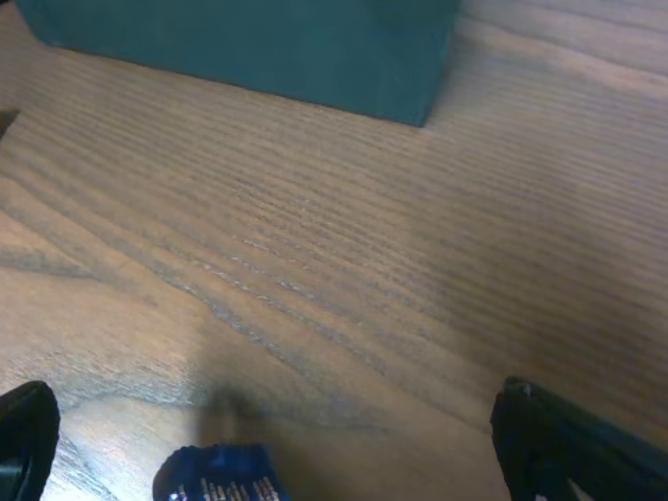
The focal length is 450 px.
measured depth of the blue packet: 11.8 centimeters
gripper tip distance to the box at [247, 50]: 14.7 centimeters
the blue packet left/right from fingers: 1.3 centimeters to the left
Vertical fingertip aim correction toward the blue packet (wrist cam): down
